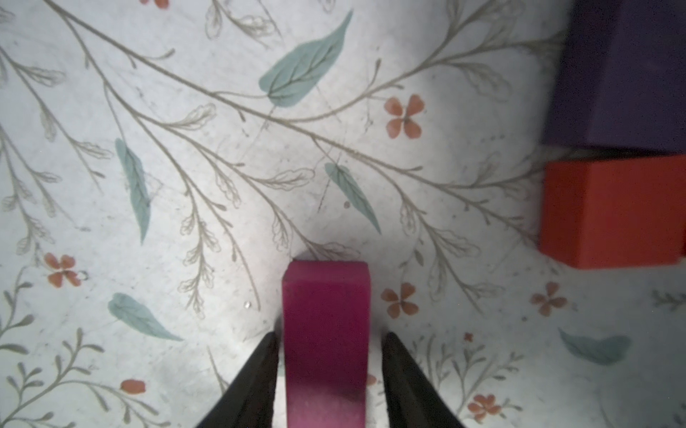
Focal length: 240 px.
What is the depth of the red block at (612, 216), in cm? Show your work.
Physical size ≈ 3.0 cm
Edge pixels: (610, 159), (615, 267)
Size in pixels = √((615 - 610)² + (267 - 159)²) = 108 px
Depth = focal length · physical size / size in pixels = 240 · 3.0 / 108 = 6.7 cm
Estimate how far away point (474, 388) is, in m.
0.096
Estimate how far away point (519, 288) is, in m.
0.087
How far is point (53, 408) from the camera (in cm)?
10.6
